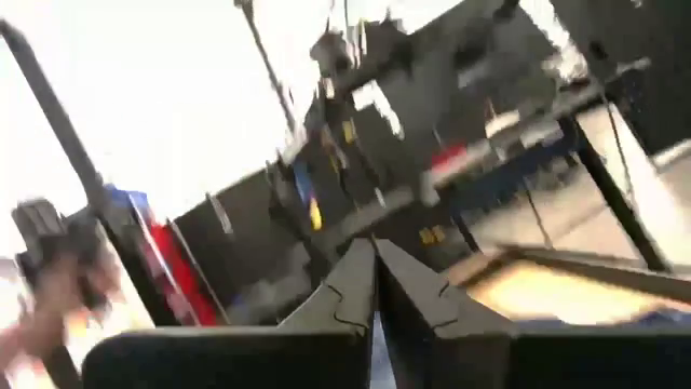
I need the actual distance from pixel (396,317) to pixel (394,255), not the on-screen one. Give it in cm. 1.6 centimetres
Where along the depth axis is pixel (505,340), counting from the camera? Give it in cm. 3.8 centimetres
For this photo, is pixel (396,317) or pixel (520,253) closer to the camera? pixel (396,317)
